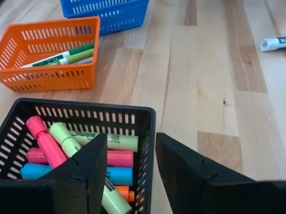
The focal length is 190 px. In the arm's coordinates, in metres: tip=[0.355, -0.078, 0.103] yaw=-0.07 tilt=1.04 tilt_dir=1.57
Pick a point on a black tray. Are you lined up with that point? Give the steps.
Black tray: pixel (143, 128)
Where the gripper would land, going straight down: (137, 188)
Error right in the picture ~ 0.011 m
Error up in the picture ~ 0.059 m
Picture right, in the arm's axes = (cos(yaw), sin(yaw)) = (cos(-0.07), sin(-0.07)) = (0.998, -0.070)
Picture up, in the arm's axes = (-sin(yaw), cos(yaw)) = (0.070, 0.998)
Move = error right * picture right + error up * picture up = 0.011 * (0.998, -0.070) + 0.059 * (0.070, 0.998) = (0.015, 0.058) m
Target = tip + move = (0.355, -0.078) + (0.015, 0.058) = (0.370, -0.020) m
Length of the move = sqrt(0.015**2 + 0.058**2) = 0.060 m
Lined up (within 0.02 m)? 0.060 >= 0.02, so no
